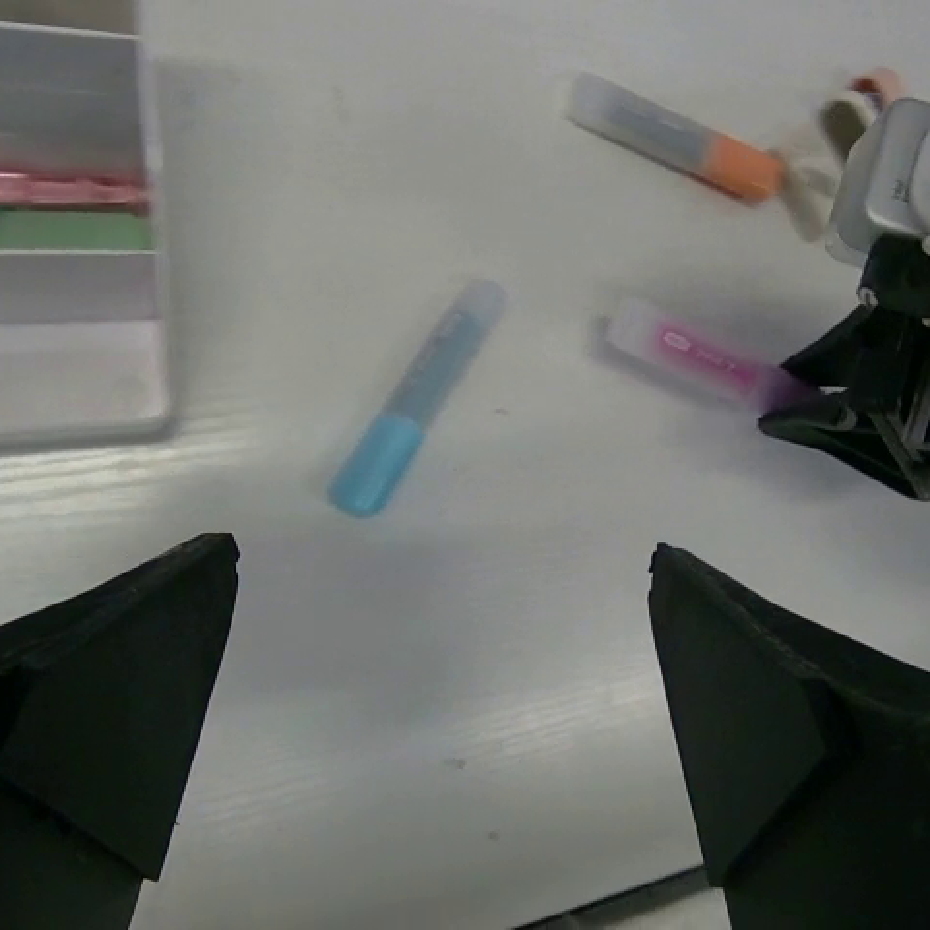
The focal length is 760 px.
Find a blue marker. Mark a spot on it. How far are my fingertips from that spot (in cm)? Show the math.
Where the fingertips would meet: pixel (437, 557), depth ≈ 14.9 cm
Blue marker: pixel (367, 479), depth ≈ 31.2 cm
Forward = object depth - fingertip depth = 31.2 - 14.9 = 16.3 cm
Right of the fingertips ≈ -3.6 cm
Down from the fingertips ≈ -1.4 cm
Total distance = √(forward² + right² + down²) = √(16.3² + (-3.6)² + (-1.4)²) = 16.8 cm
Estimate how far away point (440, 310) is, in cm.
34.1
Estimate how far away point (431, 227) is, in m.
0.342
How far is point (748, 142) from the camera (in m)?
0.403
